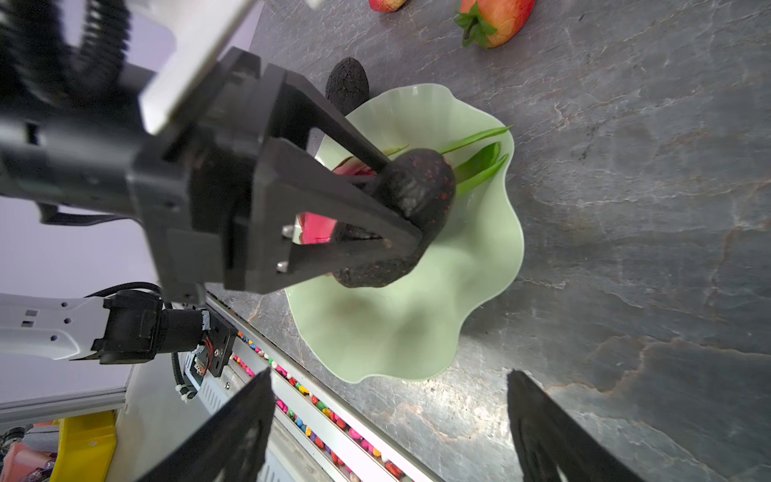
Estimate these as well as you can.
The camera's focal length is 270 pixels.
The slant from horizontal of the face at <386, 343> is 58°.
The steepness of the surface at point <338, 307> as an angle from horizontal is 54°.
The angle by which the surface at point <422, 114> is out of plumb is 45°.
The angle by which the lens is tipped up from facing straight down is 39°.
